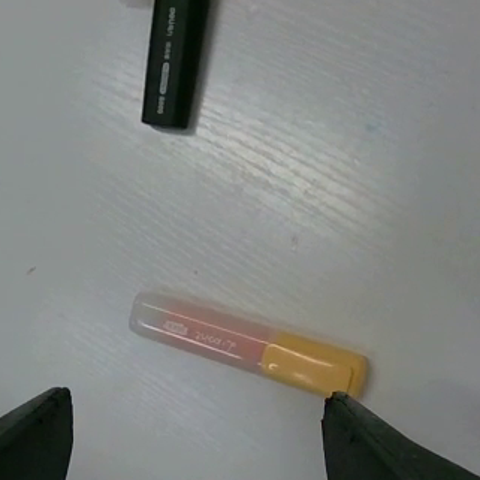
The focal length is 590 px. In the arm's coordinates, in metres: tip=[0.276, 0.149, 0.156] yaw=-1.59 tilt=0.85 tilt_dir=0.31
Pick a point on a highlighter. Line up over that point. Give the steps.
Highlighter: at (319, 368)
Where the gripper would land: (304, 347)
Gap right in the image ≈ 0.008 m
Gap up in the image ≈ -0.009 m
Image right, in the arm's axes = (cos(yaw), sin(yaw)) = (cos(-1.59), sin(-1.59)) = (-0.019, -1.000)
Image up, in the arm's axes = (-sin(yaw), cos(yaw)) = (1.000, -0.019)
Move = gap right × image right + gap up × image up = 0.008 × (-0.019, -1.000) + (-0.009) × (1.000, -0.019) = (-0.009, -0.008) m
New position = tip + move = (0.276, 0.149) + (-0.009, -0.008) = (0.267, 0.141) m
Distance to move = √((-0.009)² + (-0.008)²) = 0.012 m
Lined up to begin with (within 0.02 m)? 0.012 < 0.02, so yes
